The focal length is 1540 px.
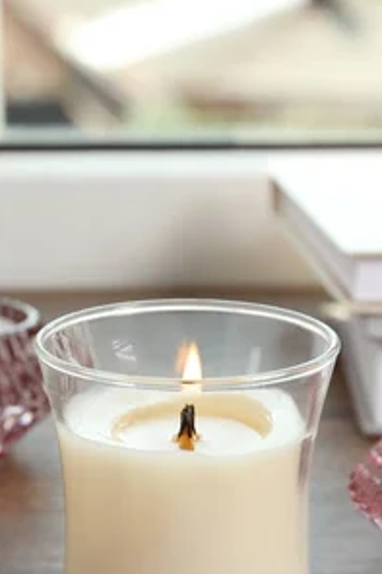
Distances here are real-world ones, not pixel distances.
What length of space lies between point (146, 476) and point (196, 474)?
0.05 feet

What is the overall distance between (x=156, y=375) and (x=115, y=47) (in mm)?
3638

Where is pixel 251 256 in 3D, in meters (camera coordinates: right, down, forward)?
(0.04, -0.02, 1.04)

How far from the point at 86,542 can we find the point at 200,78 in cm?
363

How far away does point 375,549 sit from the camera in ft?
2.01

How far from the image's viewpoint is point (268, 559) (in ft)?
1.58

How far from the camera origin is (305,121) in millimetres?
3724

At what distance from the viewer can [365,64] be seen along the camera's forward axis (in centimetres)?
398

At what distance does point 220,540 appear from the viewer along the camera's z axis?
1.54ft

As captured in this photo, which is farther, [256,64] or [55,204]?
[256,64]

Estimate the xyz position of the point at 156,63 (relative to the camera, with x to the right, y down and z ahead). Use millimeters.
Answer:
(-92, -589, 4036)

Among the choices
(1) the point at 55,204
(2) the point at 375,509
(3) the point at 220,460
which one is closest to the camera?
(3) the point at 220,460

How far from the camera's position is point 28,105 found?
12.7ft

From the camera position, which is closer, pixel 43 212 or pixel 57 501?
pixel 57 501

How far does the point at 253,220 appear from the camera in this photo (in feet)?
3.41

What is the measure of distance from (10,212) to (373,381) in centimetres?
37

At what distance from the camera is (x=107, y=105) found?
13.1ft

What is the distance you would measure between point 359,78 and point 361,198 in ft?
10.4

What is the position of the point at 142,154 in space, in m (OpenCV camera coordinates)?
(-0.03, -0.10, 1.11)

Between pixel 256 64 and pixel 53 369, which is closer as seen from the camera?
pixel 53 369

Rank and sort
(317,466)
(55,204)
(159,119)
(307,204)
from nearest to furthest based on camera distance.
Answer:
(317,466)
(307,204)
(55,204)
(159,119)

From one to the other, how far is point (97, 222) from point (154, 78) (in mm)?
3066

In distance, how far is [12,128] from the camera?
122cm
